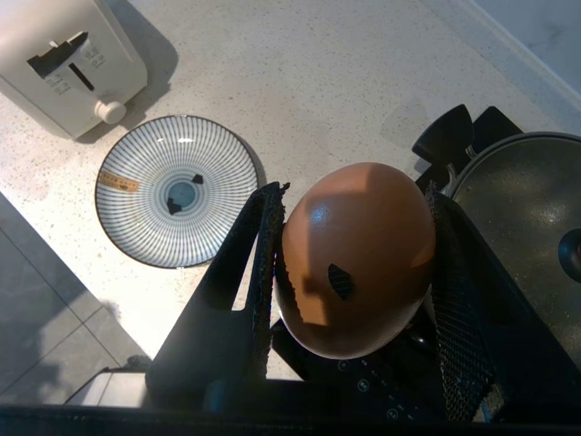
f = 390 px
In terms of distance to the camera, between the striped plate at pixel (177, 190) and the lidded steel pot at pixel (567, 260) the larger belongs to the striped plate.
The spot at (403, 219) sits ninety-five millimetres from the camera.
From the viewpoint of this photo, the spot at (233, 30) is five hundred twenty-one millimetres away.
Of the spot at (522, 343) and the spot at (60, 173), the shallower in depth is the spot at (522, 343).
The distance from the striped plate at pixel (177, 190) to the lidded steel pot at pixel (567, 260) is four hundred nine millimetres.
